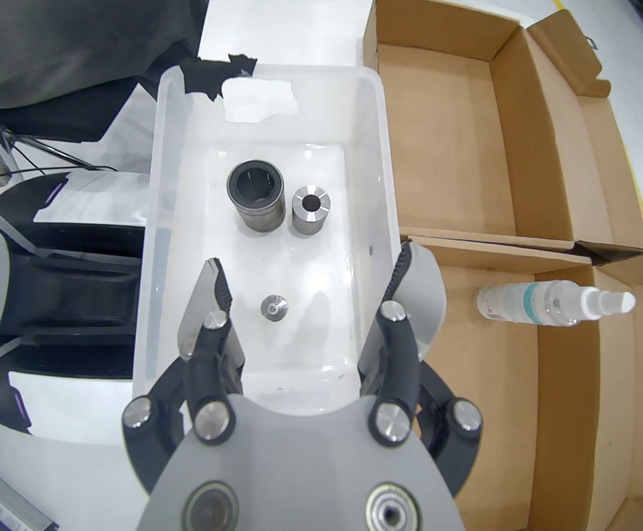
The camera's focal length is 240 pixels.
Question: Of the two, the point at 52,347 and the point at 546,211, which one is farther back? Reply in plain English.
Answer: Between the point at 52,347 and the point at 546,211, the one lying at greater depth is the point at 52,347.

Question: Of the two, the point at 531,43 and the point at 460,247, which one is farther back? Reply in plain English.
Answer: Between the point at 531,43 and the point at 460,247, the one lying at greater depth is the point at 531,43.

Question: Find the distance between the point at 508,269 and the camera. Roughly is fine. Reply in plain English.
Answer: From the viewpoint of this photo, the point at 508,269 is 278 mm away.

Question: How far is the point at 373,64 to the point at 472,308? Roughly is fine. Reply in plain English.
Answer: The distance of the point at 373,64 from the point at 472,308 is about 315 mm.

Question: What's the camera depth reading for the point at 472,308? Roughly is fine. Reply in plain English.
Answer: The camera's distance to the point at 472,308 comes out to 280 mm.

